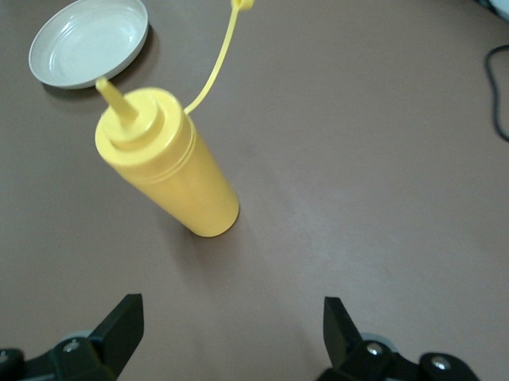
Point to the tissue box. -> No tissue box in this image
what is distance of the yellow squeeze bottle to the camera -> Around 0.203 m
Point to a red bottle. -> No red bottle visible
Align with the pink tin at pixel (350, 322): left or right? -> No pink tin visible
